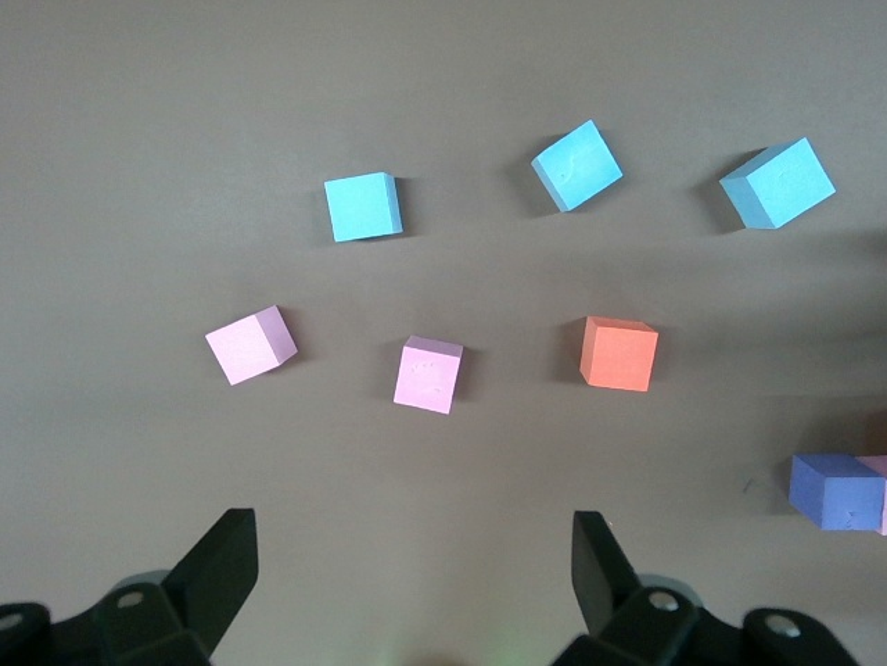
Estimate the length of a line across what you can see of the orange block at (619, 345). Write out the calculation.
Real size ≈ 6.8 cm
Edges: (613, 387), (623, 321)
Apparent size = sqrt((623 - 613)^2 + (387 - 321)^2) = 67 px
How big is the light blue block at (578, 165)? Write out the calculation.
Real size ≈ 6.6 cm
Edges: (546, 187), (608, 147)
Apparent size = sqrt((608 - 546)^2 + (187 - 147)^2) = 74 px
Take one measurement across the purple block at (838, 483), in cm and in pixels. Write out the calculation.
Real size ≈ 8.2 cm
Edges: (838, 454), (838, 529)
Apparent size = 529 - 454 = 75 px
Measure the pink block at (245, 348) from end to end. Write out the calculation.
Real size ≈ 7.9 cm
Edges: (219, 360), (287, 330)
Apparent size = sqrt((287 - 219)^2 + (360 - 330)^2) = 74 px
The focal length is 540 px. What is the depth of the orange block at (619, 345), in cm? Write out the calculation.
Distance = focal length * real size / apparent size = 540 * 6.8 / 67 = 54.8 cm
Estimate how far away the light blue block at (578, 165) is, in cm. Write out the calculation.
Distance = focal length * real size / apparent size = 540 * 6.6 / 74 = 48.2 cm
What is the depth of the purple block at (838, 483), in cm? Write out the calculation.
Distance = focal length * real size / apparent size = 540 * 8.2 / 75 = 59.0 cm
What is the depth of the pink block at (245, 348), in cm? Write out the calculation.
Distance = focal length * real size / apparent size = 540 * 7.9 / 74 = 57.6 cm
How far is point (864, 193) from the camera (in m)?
0.547
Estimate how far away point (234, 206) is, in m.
0.592
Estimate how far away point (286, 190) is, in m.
0.584
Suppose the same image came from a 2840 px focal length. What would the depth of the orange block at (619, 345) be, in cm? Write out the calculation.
Distance = focal length * real size / apparent size = 2840 * 6.8 / 67 = 288.2 cm
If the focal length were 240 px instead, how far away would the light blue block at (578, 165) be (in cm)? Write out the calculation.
Distance = focal length * real size / apparent size = 240 * 6.6 / 74 = 21.4 cm
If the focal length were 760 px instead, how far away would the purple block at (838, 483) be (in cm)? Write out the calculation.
Distance = focal length * real size / apparent size = 760 * 8.2 / 75 = 83.1 cm
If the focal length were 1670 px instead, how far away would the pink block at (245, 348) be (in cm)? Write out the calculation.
Distance = focal length * real size / apparent size = 1670 * 7.9 / 74 = 178.3 cm
